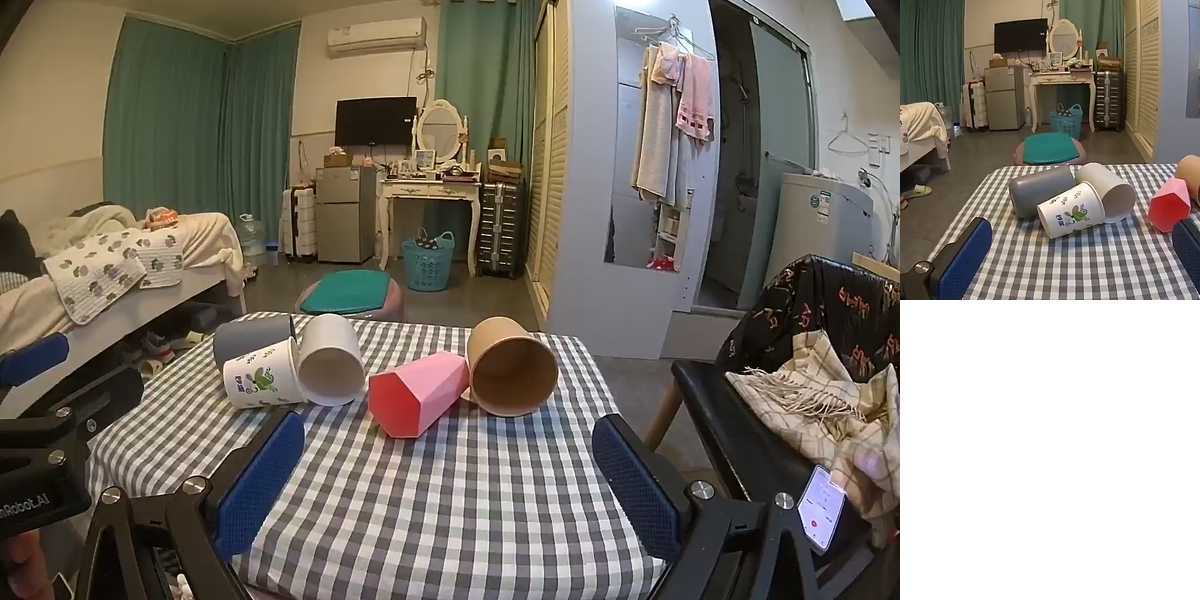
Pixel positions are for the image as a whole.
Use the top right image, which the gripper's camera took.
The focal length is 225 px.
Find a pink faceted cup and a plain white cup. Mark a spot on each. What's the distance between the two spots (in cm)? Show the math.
Pink faceted cup: at (1170, 206), depth ≈ 30.5 cm
Plain white cup: at (1109, 191), depth ≈ 32.6 cm
Gap across the image ≈ 9.0 cm
Depth gap = 32.6 - 30.5 = 2.1 cm
Total distance = √(gap across the image² + depth gap²) = √(9.0² + 2.1²) = 9.2 cm
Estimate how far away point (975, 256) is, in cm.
9.0
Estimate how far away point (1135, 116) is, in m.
2.252
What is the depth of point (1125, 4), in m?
2.353
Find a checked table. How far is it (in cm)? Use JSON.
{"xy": [1089, 279], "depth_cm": 24.3}
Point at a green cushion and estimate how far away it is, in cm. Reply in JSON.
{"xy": [1049, 150], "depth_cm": 79.1}
